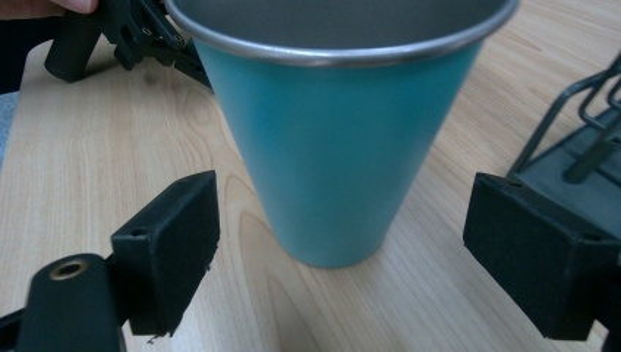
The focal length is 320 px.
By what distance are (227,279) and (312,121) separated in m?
0.104

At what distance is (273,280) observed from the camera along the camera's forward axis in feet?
0.477

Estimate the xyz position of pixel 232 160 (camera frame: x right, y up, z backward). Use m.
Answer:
(-0.047, 0.010, -0.195)

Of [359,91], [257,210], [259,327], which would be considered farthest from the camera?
[257,210]

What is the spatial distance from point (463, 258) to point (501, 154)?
0.264ft

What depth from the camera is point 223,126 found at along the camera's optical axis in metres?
0.216

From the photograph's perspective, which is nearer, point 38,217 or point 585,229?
point 585,229

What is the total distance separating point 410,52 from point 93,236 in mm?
176

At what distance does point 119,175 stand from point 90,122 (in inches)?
2.59

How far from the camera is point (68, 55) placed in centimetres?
23.9

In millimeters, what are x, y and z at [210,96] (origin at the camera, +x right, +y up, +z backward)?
(-75, 61, -240)

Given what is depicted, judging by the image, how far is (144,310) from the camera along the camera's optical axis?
0.065 metres

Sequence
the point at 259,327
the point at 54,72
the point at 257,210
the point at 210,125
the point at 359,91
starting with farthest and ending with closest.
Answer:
the point at 54,72 > the point at 210,125 > the point at 257,210 > the point at 259,327 > the point at 359,91

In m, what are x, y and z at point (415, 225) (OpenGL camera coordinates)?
(0.054, -0.025, -0.163)

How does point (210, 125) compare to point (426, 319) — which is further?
point (210, 125)

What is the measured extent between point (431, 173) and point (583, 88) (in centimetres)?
7.7

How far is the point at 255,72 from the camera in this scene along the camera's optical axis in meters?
0.064

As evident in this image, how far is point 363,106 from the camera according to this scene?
0.066 meters

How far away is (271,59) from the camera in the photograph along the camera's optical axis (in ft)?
0.187

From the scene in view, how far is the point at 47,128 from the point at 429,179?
258mm

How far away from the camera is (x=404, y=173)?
9.7 centimetres

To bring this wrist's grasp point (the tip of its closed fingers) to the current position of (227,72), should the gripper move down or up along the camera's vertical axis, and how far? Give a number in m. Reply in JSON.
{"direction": "up", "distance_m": 0.031}

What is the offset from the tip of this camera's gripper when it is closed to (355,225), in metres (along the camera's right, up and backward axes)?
(0.007, -0.009, -0.002)

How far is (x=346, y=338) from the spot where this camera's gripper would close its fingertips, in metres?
0.060

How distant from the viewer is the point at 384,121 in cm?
7.0

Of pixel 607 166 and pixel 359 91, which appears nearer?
pixel 359 91

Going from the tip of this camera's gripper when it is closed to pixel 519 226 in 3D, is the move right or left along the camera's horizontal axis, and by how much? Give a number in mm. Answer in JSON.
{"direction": "right", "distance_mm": 40}
